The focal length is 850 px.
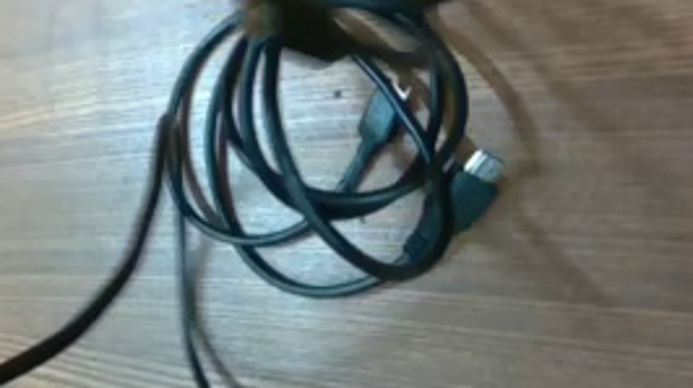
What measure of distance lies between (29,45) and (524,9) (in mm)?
285

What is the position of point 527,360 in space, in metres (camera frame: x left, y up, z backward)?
(-0.067, -0.064, -0.341)

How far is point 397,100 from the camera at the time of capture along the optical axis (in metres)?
0.364

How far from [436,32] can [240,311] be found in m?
0.153

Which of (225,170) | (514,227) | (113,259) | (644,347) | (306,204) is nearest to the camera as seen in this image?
(644,347)

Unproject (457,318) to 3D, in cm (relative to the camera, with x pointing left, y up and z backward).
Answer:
(-4.3, -5.1, -35.4)

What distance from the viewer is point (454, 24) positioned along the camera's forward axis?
0.363 metres

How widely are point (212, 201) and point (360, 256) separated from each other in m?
0.088

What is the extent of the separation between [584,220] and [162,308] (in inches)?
8.05

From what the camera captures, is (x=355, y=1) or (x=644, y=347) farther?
(x=355, y=1)

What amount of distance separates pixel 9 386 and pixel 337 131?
25.6 cm

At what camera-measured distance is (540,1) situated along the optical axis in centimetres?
34.8

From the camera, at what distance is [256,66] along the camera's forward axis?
396mm

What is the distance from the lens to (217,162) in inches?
16.21

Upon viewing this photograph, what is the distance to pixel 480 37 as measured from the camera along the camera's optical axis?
14.09 inches

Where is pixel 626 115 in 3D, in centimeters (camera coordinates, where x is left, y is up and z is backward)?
(-9.8, 2.8, -33.2)

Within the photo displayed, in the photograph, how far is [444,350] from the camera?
0.356 meters

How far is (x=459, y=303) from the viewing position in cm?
35.4

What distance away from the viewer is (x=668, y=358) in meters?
0.320

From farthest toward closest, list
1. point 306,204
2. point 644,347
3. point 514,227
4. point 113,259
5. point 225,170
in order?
1. point 113,259
2. point 225,170
3. point 306,204
4. point 514,227
5. point 644,347

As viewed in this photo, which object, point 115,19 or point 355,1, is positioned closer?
point 355,1

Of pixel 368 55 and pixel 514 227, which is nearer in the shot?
pixel 514 227

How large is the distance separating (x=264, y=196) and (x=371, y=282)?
2.71 inches
